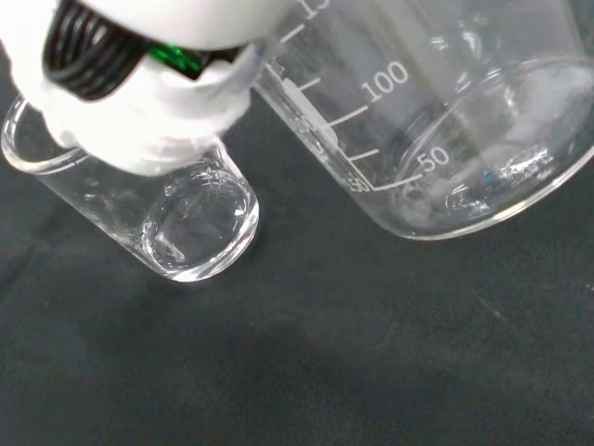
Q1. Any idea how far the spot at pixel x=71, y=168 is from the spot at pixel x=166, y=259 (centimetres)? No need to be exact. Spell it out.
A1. seven centimetres

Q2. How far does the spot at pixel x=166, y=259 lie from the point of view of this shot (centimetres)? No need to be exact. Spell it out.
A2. twenty-six centimetres

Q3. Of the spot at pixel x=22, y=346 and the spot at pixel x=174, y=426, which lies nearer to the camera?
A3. the spot at pixel x=174, y=426

